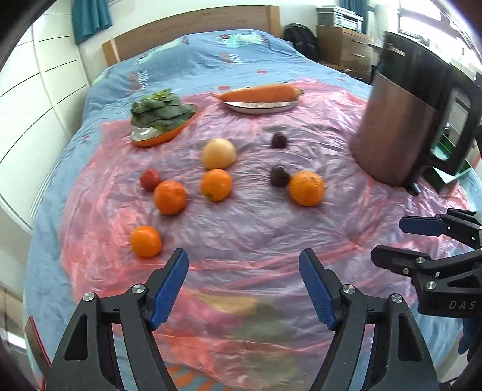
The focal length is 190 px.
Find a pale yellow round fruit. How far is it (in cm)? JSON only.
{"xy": [218, 154], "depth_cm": 26.2}
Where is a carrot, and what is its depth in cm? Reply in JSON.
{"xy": [271, 93], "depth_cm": 37.4}
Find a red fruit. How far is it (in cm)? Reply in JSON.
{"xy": [149, 180], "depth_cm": 24.9}
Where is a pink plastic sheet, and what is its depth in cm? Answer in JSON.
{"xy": [243, 323], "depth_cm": 14.5}
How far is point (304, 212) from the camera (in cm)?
21.1
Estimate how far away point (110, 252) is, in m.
0.180
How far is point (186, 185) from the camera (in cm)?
25.4
